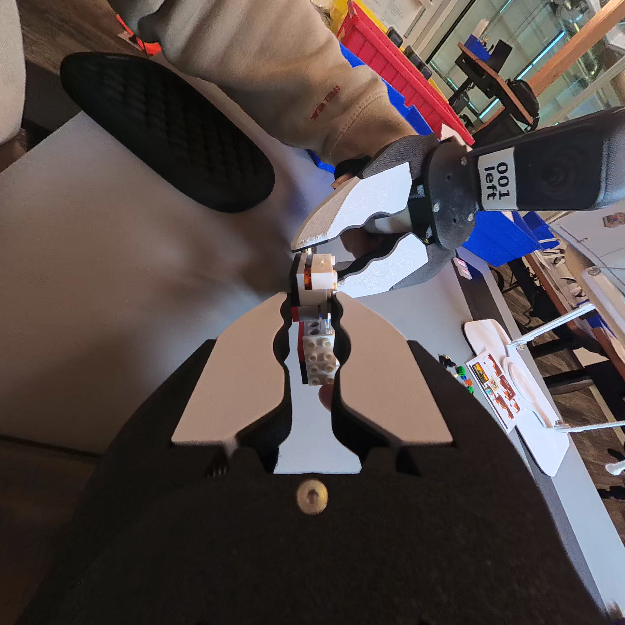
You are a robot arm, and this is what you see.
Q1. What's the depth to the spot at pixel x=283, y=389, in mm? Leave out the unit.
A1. 76

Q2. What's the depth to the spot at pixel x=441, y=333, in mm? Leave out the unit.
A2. 370

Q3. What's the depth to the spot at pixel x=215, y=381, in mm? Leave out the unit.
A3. 78

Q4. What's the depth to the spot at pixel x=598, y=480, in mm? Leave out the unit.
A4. 2212

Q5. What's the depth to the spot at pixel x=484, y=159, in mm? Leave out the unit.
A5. 183

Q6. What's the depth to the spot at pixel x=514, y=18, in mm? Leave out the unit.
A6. 4293

